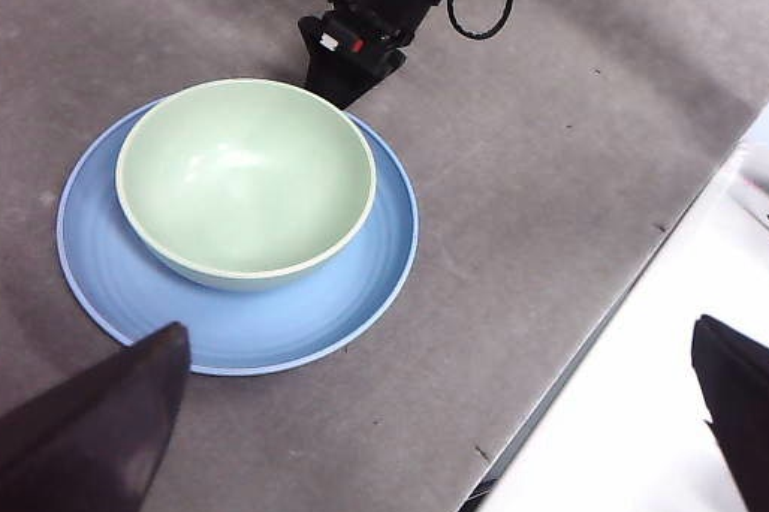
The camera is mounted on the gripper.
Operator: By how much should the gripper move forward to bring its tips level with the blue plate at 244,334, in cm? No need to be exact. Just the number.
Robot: 21
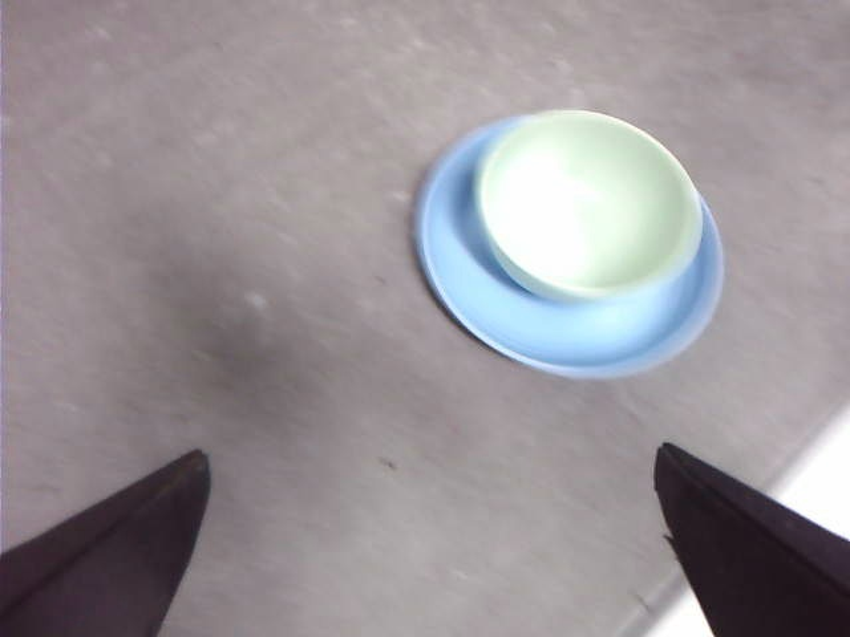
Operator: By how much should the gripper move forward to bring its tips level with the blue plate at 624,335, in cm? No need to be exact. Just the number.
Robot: 26
